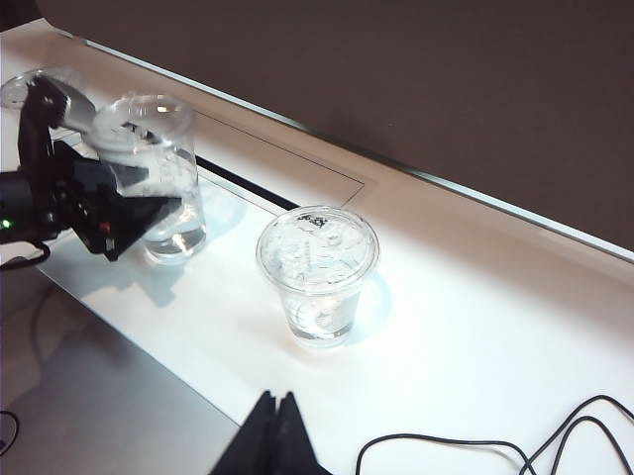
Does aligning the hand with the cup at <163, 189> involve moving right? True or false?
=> False.
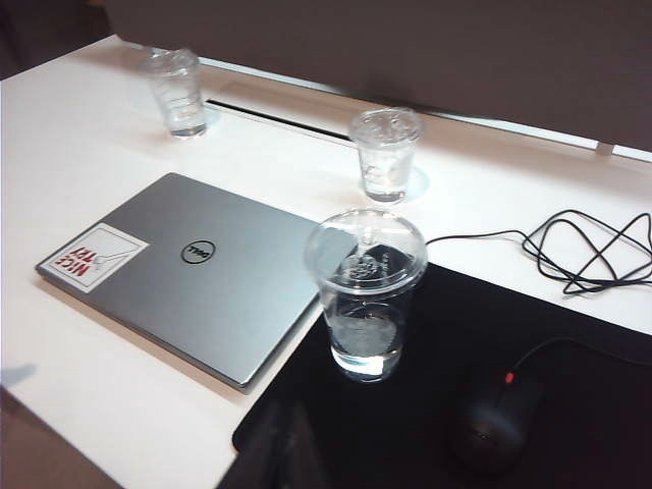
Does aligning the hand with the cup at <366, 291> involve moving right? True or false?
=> True.
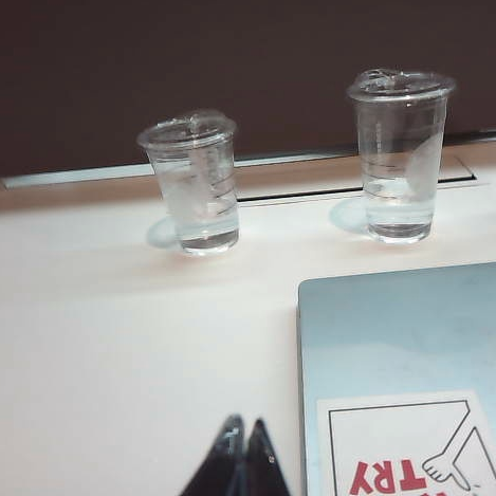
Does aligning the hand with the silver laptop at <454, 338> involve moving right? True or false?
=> True.
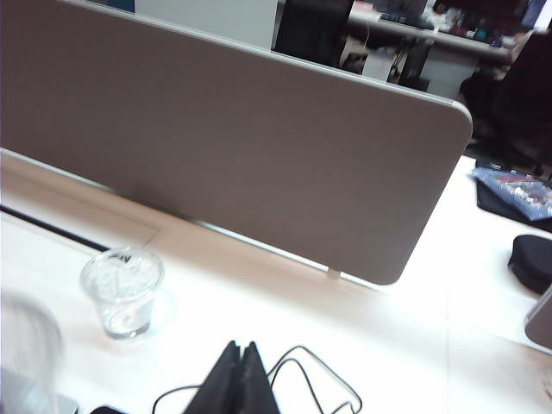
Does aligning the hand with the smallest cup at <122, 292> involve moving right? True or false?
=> False.
